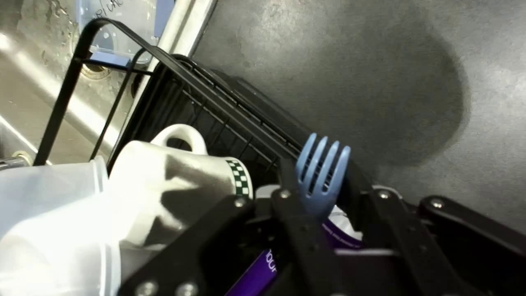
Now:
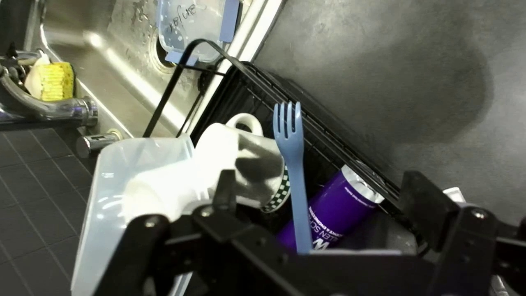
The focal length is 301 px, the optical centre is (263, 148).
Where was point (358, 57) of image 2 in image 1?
[322, 46]
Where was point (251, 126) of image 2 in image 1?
[190, 141]
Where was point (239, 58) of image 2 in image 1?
[172, 52]
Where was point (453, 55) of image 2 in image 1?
[439, 39]
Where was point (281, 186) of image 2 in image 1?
hidden
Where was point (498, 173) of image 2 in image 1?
[502, 184]
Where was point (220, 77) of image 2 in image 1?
[147, 77]
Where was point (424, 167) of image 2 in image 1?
[411, 181]
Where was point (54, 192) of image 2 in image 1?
out of view
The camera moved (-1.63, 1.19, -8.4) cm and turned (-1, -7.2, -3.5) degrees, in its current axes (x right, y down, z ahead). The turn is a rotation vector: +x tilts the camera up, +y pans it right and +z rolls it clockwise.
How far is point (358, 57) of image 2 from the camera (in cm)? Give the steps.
Same point in image 1: (322, 46)
Lens distortion: small
Without the rotation = (322, 46) rotated by (1, 7.2, 3.5) degrees = (370, 42)
Shift in y = 42 - 57 = -15 px
Pixels from centre = 42 - 148 = -106 px
Depth = (focal length * move down - pixels from centre * move ahead) / shift = (301 * 1.19 - (-106) * (-8.4)) / (-15) = (358.19 - 890.4) / (-15) = -532.21 / (-15) = 35.5 cm
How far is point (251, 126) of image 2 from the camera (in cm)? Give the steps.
Same point in image 1: (190, 141)
Lens distortion: small
Without the rotation = (190, 141) rotated by (1, 7.2, 3.5) degrees = (230, 133)
Shift in x = 230 - 251 = -21 px
Pixels from centre = 230 - 263 = -33 px
Depth = (focal length * move right - pixels from centre * move ahead) / shift = (301 * (-1.63) - (-33) * (-8.4)) / (-21) = (-490.63 - 277.2) / (-21) = -767.83 / (-21) = 36.6 cm
